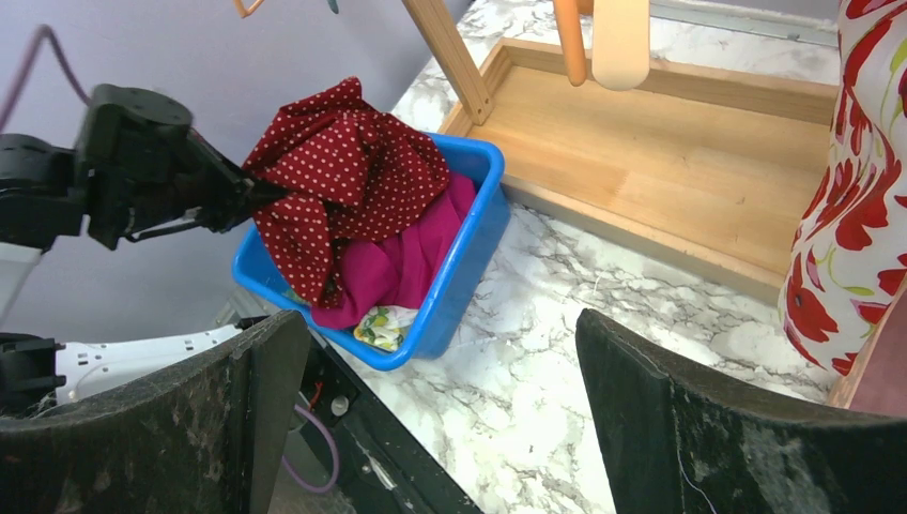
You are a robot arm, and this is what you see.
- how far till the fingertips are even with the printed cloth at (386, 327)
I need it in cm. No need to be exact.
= 23
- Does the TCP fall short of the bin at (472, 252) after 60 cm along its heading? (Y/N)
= N
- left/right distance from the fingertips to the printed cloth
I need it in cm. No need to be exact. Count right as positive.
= -8
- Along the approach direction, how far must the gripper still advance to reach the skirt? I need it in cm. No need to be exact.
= 33
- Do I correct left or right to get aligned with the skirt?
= left
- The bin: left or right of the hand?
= right
